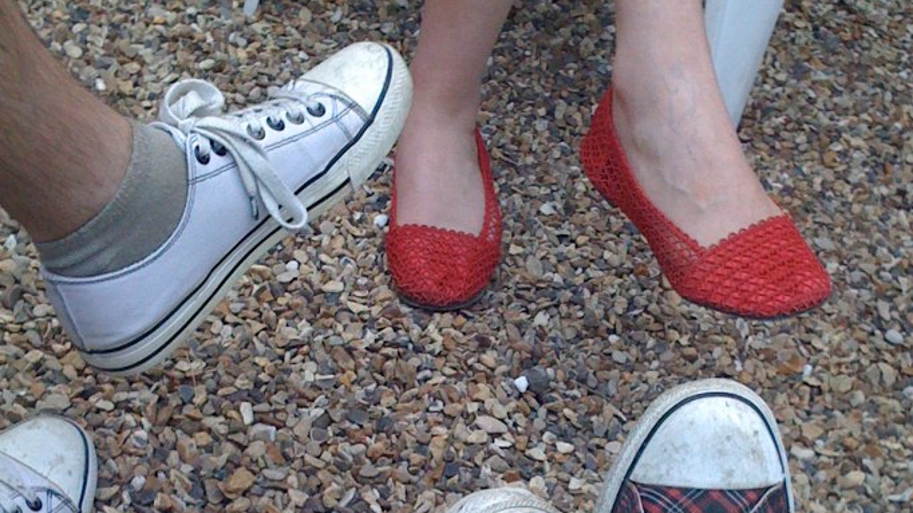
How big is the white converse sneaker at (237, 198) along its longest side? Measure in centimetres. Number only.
29
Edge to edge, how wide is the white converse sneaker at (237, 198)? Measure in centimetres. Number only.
12
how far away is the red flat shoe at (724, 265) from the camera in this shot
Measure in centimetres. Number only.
97
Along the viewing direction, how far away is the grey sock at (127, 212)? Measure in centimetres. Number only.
87
